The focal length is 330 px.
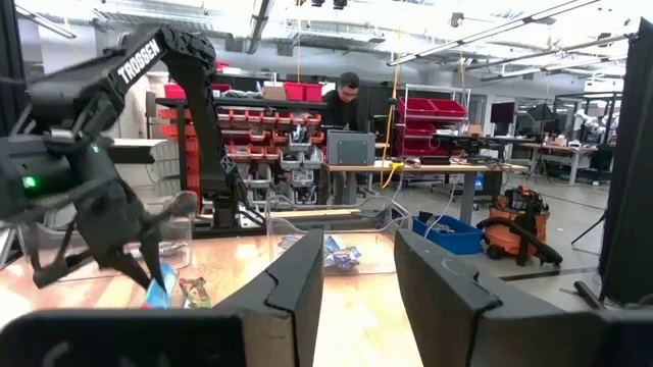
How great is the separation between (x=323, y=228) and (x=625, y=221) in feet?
7.120

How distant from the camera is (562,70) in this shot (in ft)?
17.753

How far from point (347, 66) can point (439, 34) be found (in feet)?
4.919

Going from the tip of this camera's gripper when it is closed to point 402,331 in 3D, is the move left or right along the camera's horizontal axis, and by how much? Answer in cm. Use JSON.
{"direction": "right", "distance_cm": 8.7}

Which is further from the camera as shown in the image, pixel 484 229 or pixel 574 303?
pixel 484 229

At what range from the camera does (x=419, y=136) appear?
4008 mm

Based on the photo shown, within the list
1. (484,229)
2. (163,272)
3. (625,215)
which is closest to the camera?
(163,272)

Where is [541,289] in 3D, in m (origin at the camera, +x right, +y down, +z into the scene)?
(1.538, 0.746, 2.366)

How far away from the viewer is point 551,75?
18.009 ft

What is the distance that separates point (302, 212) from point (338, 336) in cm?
47.1

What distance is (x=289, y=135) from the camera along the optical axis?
2521 millimetres

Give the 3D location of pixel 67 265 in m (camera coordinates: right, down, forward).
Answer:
(-0.291, 0.089, 0.365)

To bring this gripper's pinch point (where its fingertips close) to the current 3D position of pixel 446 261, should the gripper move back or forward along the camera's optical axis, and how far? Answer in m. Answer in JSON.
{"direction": "back", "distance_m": 0.029}

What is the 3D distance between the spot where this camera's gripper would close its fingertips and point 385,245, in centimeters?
50.9

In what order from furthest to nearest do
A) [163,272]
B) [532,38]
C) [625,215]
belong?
[532,38]
[625,215]
[163,272]

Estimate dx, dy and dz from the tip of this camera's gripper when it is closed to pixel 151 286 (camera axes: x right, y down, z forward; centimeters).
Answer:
(-22.9, 10.7, 29.6)

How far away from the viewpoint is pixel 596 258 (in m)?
2.938

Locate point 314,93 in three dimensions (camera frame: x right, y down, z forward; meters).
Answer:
(-0.106, -0.720, 2.569)

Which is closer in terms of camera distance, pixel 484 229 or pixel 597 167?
pixel 484 229

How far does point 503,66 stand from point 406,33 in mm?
1733

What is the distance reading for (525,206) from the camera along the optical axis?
2.728 meters

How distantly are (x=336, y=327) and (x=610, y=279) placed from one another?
8.160 feet

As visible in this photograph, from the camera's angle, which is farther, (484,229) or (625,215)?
(484,229)

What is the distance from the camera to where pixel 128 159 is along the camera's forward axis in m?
3.191

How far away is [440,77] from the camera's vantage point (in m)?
5.458

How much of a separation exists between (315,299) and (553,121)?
6.396 m

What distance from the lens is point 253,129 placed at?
8.265 ft
